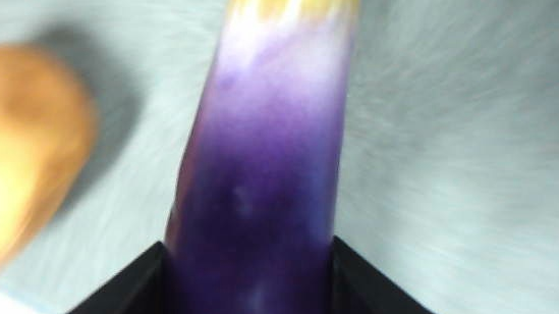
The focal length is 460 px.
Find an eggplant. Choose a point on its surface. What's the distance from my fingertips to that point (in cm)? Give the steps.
Where the fingertips would meet: pixel (247, 254), depth ≈ 12.3 cm
Eggplant: pixel (262, 208), depth ≈ 9.5 cm
Ahead = object depth − fingertip depth = 9.5 − 12.3 = -2.8 cm
Right of the fingertips ≈ 0.3 cm
Down from the fingertips ≈ -1.6 cm
Total distance = √(ahead² + right² + down²) = √((-2.8)² + 0.3² + (-1.6)²) = 3.2 cm
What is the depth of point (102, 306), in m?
0.086
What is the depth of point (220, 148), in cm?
9.8
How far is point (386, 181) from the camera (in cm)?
16.9
